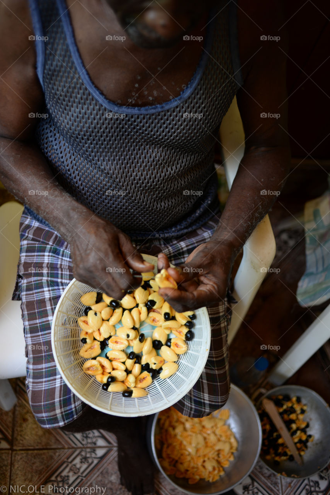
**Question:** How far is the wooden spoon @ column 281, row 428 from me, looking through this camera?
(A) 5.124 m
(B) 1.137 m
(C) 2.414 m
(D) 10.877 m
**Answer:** (B) 1.137 m

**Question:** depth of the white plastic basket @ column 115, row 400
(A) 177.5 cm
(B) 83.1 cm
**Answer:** (B) 83.1 cm

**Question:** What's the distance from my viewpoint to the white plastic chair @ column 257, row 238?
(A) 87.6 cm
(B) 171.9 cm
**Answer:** (A) 87.6 cm

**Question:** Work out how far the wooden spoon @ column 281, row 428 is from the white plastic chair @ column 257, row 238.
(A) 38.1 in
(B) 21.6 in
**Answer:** (B) 21.6 in

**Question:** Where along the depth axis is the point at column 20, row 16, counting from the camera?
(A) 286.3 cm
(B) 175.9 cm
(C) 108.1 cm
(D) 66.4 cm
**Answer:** (D) 66.4 cm

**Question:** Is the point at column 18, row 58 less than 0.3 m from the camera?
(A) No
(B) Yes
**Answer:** (A) No

